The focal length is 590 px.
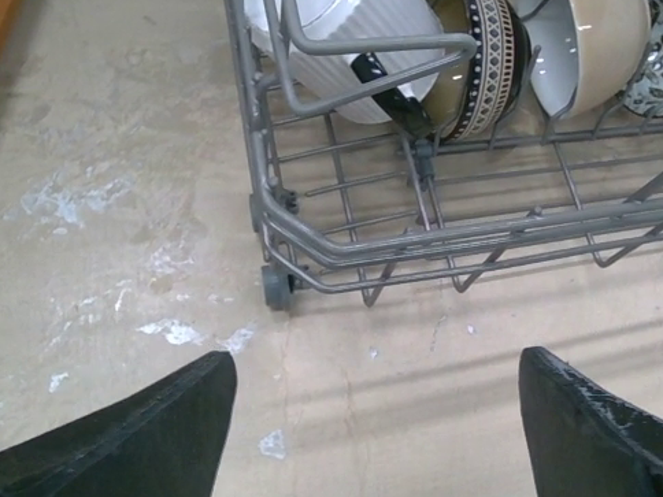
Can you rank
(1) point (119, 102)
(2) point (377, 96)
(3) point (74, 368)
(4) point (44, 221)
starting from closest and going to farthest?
1. (2) point (377, 96)
2. (3) point (74, 368)
3. (4) point (44, 221)
4. (1) point (119, 102)

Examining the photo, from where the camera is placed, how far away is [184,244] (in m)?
0.41

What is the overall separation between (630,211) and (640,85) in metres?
0.24

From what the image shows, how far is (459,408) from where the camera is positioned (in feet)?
1.25

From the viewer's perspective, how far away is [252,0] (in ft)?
1.05

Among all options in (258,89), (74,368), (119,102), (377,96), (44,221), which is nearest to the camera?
(258,89)

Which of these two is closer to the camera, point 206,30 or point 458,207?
point 458,207

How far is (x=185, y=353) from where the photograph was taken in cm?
38.2

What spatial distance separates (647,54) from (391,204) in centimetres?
20.2

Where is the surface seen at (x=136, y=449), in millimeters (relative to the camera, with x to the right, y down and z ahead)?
(-30, 32, 96)

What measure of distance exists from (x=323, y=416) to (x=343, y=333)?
0.06 m

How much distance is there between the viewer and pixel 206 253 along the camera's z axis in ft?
1.34

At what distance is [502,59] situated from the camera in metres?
0.35

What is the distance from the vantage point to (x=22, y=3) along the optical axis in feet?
1.56

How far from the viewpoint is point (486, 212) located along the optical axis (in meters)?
0.44

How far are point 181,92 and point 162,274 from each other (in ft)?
0.47

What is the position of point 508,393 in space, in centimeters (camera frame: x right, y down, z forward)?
(12.1, 9.9, 38.8)

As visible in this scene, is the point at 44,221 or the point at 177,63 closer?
the point at 44,221

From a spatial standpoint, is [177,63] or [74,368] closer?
[74,368]

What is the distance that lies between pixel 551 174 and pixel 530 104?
6.7 cm

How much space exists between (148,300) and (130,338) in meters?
0.03

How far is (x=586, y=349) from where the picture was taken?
40.4 cm

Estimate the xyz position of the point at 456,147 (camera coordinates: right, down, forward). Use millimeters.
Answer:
(99, -79, 453)
